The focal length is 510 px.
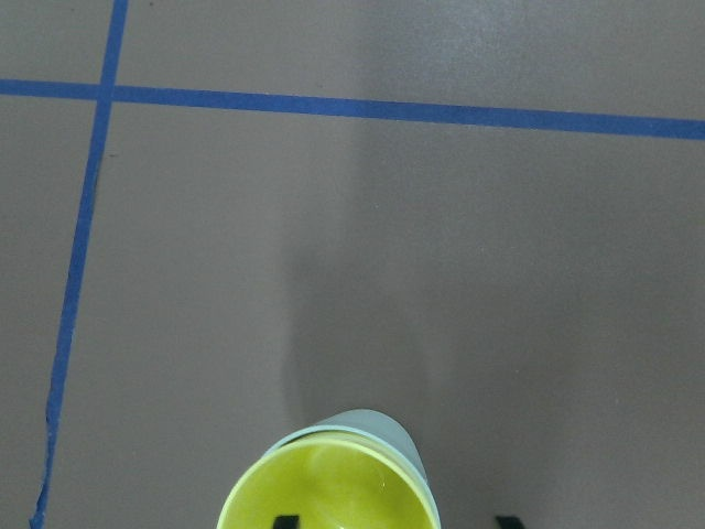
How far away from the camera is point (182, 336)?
29.0 centimetres

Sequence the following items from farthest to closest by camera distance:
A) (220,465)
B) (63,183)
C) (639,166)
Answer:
1. (63,183)
2. (220,465)
3. (639,166)

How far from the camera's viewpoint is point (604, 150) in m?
0.265

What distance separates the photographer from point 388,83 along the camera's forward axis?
0.929 feet

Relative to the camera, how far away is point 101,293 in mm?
298

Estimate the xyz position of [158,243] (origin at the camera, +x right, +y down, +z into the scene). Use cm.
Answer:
(-11.3, -1.1, 29.6)

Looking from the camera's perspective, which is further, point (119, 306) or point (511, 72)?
point (119, 306)

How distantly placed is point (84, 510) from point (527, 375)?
26.0 centimetres

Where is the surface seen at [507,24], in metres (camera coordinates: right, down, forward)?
(0.084, -0.129, 0.276)

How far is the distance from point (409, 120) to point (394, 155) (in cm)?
2.1

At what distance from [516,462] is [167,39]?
309mm

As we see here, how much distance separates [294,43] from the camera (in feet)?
0.960

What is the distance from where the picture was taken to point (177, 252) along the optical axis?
0.294 meters

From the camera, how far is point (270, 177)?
0.949ft

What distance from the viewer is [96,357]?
29.6cm

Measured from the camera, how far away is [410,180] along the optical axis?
27.8 centimetres

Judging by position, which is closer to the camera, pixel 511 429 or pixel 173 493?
pixel 511 429

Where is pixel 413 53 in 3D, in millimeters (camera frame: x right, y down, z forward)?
(34, -116, 282)

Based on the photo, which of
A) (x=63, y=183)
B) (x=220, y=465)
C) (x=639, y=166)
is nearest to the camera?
(x=639, y=166)

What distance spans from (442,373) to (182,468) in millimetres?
155

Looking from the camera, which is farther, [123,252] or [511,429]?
[123,252]

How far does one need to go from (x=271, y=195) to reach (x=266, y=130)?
0.124ft

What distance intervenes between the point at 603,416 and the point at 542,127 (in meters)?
0.152
